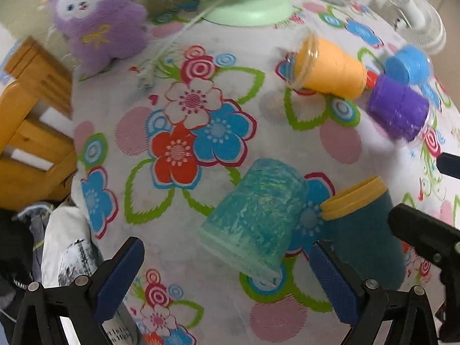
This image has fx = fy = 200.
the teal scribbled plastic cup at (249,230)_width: 5.3 centimeters
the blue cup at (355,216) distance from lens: 12.4 centimeters
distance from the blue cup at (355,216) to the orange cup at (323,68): 13.9 centimeters
